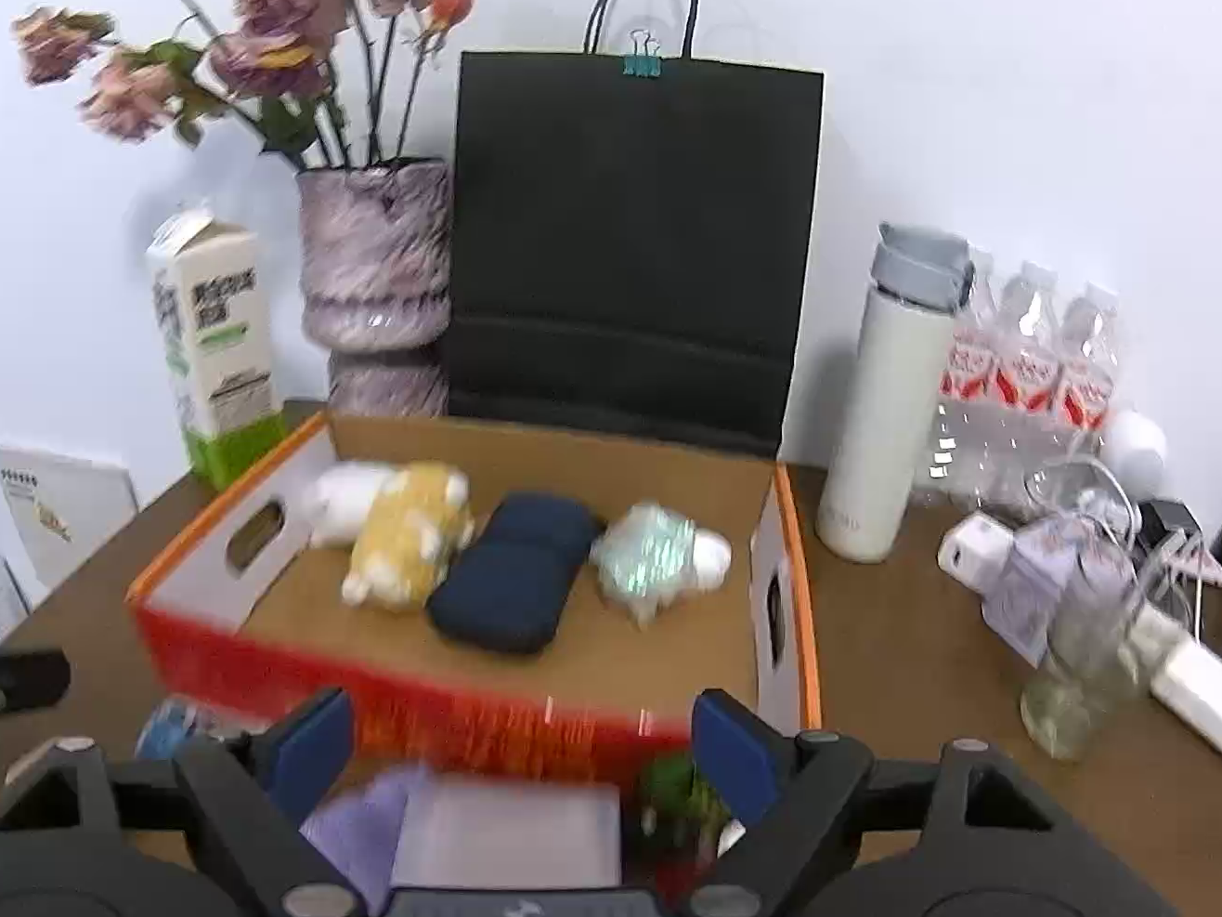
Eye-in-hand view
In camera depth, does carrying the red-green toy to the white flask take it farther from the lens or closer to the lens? farther
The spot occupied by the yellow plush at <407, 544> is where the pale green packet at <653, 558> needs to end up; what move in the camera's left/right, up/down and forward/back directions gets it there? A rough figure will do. left: 140 mm, then up: 8 mm, then forward: 14 mm
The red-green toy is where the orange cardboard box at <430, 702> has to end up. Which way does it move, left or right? right
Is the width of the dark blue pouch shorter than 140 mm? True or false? true
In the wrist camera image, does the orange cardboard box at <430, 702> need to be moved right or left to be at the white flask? right
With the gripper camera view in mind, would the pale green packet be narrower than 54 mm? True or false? false
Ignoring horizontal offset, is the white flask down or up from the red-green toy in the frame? up
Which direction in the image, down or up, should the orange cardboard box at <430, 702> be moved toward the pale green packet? up
